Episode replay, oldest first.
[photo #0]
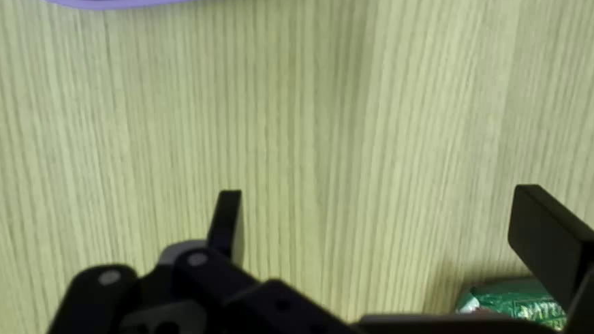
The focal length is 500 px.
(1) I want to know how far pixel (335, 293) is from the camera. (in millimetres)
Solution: Looks like 292 mm.
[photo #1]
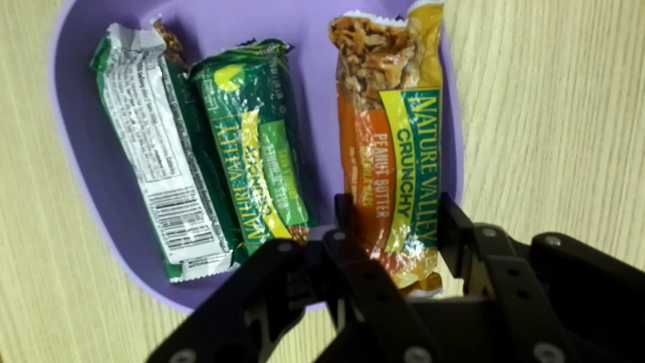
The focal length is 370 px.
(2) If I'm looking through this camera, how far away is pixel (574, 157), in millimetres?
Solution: Close to 206 mm.
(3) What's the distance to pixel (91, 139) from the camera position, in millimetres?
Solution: Somewhere near 184 mm.
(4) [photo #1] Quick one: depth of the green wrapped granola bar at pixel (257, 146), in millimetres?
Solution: The camera is 175 mm from the green wrapped granola bar at pixel (257, 146).
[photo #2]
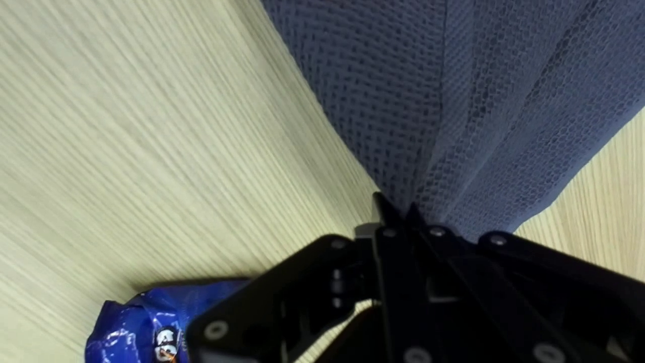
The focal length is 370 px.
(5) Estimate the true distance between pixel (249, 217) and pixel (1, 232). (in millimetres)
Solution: Close to 160 mm.
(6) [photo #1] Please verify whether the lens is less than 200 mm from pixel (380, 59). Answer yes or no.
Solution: yes
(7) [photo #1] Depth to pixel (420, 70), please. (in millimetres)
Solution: That's 138 mm.
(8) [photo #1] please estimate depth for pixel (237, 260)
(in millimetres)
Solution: I'd estimate 197 mm.
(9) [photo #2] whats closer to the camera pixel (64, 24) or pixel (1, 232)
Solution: That would be pixel (64, 24).
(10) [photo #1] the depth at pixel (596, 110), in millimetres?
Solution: It's about 199 mm away.
